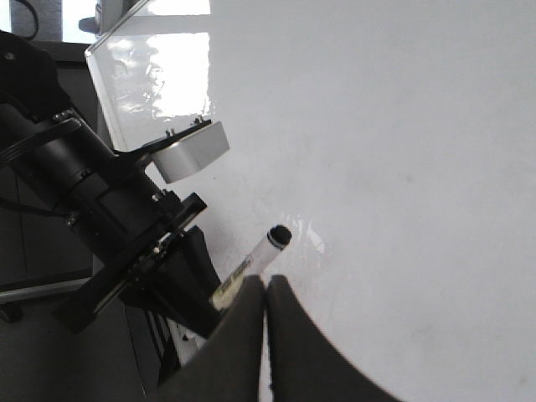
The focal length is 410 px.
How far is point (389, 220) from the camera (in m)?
0.341
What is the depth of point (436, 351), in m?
0.283
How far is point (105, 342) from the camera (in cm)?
121.4
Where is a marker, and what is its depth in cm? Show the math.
Position in the image: (278, 238)
Opposite edges: (214, 307), (286, 228)
Span in the image = sqrt((286 - 214)**2 + (307 - 228)**2) = 107 px
Actual span ~ 7.4 cm
Depth = focal length * actual span / span in the image = 410 * 7.4 / 107 = 28.4 cm
